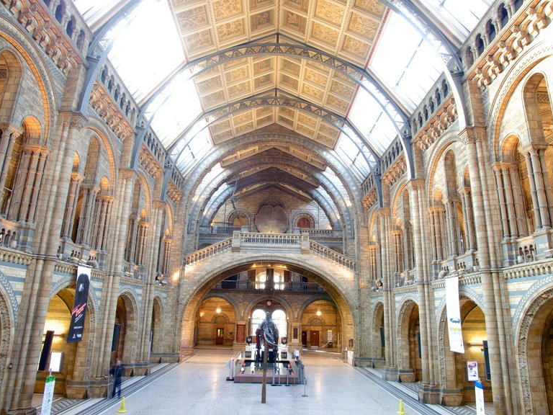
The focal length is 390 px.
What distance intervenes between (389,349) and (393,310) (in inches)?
86.0

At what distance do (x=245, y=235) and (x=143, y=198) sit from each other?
8.74m

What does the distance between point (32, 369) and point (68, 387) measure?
4535mm

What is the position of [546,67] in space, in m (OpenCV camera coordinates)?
(7.41, -3.85, 10.71)

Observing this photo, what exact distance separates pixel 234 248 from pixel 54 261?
53.4 ft

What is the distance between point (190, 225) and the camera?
33353mm

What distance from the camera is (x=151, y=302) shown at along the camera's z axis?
22.9 m

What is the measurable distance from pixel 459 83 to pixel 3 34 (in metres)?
14.5

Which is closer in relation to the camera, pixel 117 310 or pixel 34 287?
pixel 34 287

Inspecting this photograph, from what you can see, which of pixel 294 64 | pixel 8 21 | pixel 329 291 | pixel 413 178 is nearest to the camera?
pixel 8 21

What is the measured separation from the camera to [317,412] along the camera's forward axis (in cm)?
1398

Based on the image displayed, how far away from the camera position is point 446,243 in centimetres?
1732

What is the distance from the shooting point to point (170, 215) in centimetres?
2720

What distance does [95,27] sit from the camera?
567 inches

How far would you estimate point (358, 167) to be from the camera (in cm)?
2924

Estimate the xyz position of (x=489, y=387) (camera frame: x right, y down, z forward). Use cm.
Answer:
(904, 760, 1652)

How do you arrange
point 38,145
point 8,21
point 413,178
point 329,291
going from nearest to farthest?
point 8,21 → point 38,145 → point 413,178 → point 329,291

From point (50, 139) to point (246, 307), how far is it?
96.0ft

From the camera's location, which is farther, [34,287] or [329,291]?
[329,291]

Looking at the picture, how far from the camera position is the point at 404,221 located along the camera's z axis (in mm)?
21558

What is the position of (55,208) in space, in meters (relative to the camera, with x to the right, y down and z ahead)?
(-7.07, 0.03, 12.65)

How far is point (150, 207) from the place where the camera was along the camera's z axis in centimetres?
2345

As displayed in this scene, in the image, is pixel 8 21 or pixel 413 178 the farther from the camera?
pixel 413 178
